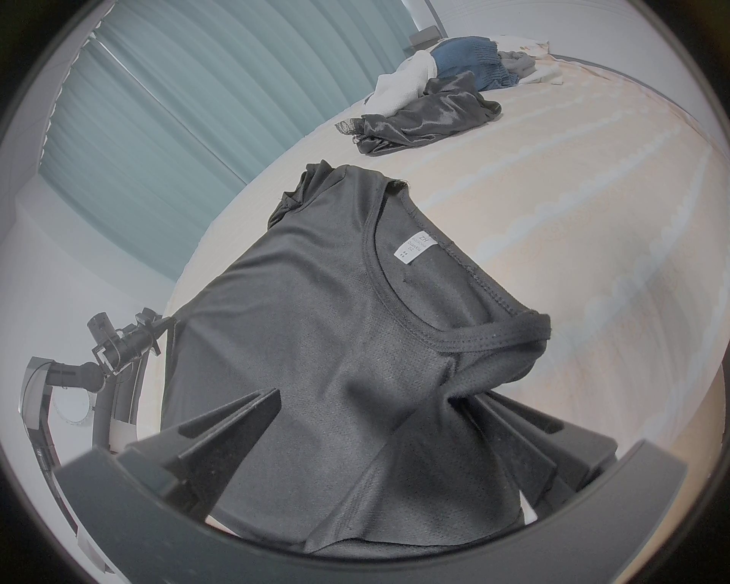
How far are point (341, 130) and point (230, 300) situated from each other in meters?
0.333

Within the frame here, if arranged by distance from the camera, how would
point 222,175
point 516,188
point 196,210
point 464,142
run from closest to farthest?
point 516,188
point 464,142
point 222,175
point 196,210

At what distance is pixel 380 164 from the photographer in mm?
260

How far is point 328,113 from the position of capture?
42.43 inches

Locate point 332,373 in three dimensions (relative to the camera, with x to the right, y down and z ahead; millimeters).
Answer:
(-22, 57, 133)

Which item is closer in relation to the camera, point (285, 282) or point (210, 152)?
point (285, 282)

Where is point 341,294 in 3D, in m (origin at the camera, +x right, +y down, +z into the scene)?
(-0.019, 0.002, 0.166)

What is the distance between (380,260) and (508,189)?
0.129 m

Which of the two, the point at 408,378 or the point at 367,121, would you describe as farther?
the point at 367,121

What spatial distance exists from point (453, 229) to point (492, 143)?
0.479 feet

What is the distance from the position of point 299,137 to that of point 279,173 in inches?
35.11

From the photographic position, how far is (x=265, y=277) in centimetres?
23.5

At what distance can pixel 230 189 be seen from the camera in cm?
131.4

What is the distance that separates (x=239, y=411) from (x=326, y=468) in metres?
0.080

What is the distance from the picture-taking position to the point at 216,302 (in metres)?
0.273

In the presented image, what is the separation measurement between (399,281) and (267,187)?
688 millimetres

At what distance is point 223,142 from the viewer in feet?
3.386

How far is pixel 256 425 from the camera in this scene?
6.7cm

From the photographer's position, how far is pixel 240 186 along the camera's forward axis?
132.5cm

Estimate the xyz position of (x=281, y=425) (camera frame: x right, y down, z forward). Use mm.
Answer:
(-66, 106, 131)

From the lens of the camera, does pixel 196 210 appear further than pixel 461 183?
Yes

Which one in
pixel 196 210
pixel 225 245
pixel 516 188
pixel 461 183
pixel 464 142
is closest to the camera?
pixel 516 188

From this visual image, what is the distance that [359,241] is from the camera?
18.7cm
